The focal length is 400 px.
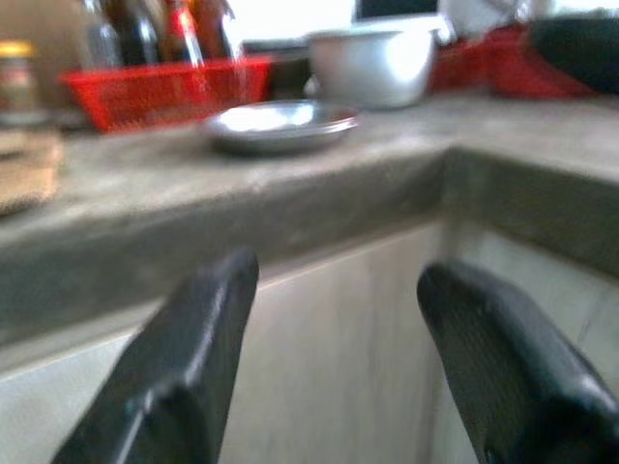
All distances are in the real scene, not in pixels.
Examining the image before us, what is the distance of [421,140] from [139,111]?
41.0 cm

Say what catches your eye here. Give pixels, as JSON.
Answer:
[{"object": "dish", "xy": [280, 123]}]

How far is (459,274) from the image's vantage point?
0.09 metres

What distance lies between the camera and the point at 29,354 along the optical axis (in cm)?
28.7

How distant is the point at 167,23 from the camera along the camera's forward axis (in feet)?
1.94

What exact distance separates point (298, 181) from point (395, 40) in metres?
0.36

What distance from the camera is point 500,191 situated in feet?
1.27

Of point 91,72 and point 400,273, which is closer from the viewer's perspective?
point 400,273

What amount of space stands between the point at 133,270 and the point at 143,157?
0.630ft

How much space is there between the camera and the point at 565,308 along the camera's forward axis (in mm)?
379

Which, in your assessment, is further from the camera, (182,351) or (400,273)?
(400,273)

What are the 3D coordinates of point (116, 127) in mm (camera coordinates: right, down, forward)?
(-287, -152, 574)

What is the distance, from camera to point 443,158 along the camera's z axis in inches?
16.69

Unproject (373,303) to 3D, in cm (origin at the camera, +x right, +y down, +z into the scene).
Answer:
(7.3, 8.5, 46.0)

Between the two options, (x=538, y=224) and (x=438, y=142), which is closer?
(x=538, y=224)

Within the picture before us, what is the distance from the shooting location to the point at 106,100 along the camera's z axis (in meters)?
0.55

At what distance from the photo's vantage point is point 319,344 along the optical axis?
1.446ft

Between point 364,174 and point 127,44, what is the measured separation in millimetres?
436
